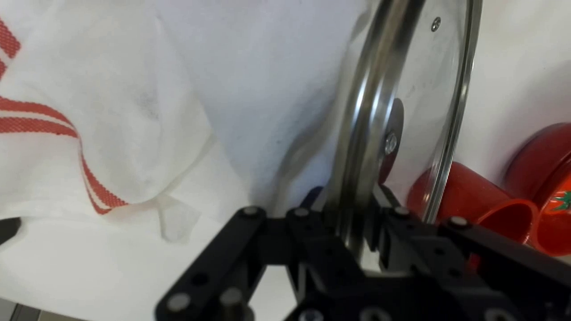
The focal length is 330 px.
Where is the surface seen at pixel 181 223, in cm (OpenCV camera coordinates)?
(-8.7, 5.3, 27.5)

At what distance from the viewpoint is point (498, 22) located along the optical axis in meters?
0.274

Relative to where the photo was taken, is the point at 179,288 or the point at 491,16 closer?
the point at 179,288

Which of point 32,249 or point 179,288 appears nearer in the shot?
point 179,288

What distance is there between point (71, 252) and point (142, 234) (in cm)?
5.6

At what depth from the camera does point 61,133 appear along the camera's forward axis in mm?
212

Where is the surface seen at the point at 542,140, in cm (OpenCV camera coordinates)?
(28.5, -2.2, 36.2)

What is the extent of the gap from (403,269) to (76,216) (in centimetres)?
24.1

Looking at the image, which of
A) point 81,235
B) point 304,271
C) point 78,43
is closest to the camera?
point 304,271

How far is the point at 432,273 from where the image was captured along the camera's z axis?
8.9cm

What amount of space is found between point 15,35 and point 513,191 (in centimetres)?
47.2

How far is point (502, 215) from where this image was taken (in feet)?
1.033

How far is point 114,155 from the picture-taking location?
22.1 cm

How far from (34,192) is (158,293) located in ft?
0.495

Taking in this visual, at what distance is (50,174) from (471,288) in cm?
25.0

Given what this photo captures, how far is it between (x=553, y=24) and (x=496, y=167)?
0.504 feet

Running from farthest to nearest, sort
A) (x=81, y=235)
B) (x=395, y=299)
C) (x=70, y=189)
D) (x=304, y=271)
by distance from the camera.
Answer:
(x=81, y=235) → (x=70, y=189) → (x=304, y=271) → (x=395, y=299)

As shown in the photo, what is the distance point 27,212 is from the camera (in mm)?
227

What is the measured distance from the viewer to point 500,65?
0.977 ft

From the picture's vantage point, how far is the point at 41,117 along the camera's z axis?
203 millimetres

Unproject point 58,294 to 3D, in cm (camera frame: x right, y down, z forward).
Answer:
(-19.6, 11.6, 28.3)

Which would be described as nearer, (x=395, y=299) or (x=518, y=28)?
(x=395, y=299)

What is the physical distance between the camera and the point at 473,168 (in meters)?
0.362
